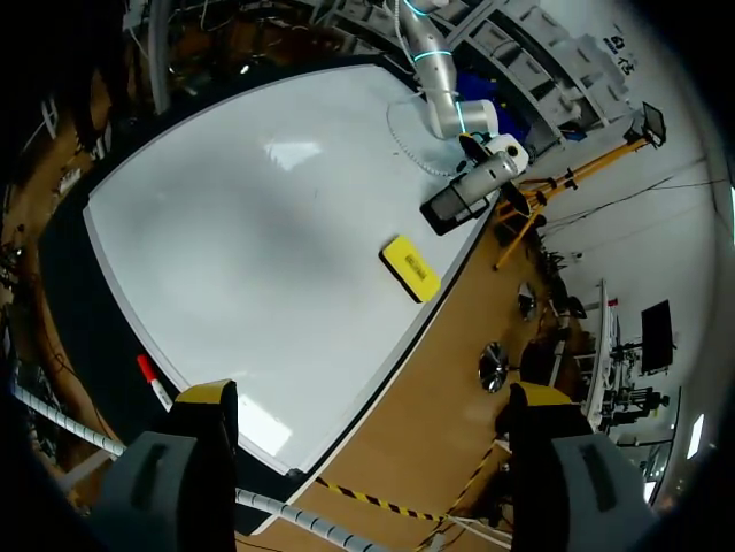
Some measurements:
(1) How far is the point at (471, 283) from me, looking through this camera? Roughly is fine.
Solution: About 1615 millimetres.
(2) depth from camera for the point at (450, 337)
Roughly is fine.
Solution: About 1419 millimetres.
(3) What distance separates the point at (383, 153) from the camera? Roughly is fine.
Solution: About 452 millimetres.
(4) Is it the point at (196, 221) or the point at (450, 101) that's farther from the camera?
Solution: The point at (450, 101).
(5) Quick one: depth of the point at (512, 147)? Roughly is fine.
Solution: About 346 millimetres.
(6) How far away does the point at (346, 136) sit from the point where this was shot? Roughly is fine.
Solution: About 423 millimetres.
